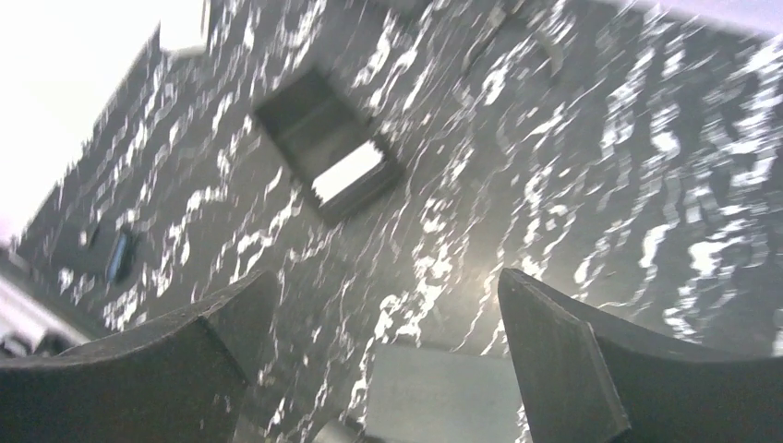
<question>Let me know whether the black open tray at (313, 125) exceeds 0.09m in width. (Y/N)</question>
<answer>Y.</answer>
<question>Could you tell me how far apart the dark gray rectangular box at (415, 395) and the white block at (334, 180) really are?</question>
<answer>About 0.260m.</answer>
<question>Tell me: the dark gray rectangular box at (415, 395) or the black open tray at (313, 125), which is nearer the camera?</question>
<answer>The dark gray rectangular box.</answer>
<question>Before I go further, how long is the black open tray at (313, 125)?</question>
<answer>About 0.189m.</answer>
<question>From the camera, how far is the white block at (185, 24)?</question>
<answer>About 0.636m.</answer>
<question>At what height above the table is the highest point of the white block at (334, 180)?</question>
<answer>About 0.058m.</answer>
